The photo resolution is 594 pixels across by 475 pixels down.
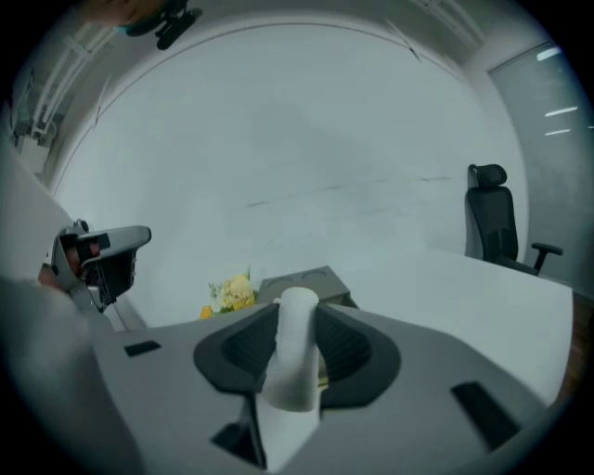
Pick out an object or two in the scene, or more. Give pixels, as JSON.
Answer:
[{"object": "small white cylinder", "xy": [297, 345]}]

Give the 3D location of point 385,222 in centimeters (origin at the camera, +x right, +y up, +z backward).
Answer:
(33.0, 5.1, -47.6)

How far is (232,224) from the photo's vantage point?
445mm

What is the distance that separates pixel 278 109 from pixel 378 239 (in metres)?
0.597

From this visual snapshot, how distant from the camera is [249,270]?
463 millimetres

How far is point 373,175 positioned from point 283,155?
1.070ft

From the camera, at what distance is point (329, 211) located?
0.459m

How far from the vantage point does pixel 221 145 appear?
404 mm

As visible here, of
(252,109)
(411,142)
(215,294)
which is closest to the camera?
(215,294)

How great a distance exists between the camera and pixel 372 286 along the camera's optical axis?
45.7cm

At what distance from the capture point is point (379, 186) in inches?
17.96

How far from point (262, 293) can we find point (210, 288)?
14.9 cm

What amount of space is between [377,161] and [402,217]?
0.237 metres

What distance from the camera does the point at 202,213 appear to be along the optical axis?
0.433m

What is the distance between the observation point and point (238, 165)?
420 mm

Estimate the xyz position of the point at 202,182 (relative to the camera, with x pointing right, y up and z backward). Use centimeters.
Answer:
(-33.2, 18.7, -41.8)

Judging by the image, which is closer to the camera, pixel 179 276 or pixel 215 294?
pixel 215 294

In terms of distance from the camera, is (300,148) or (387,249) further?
(387,249)
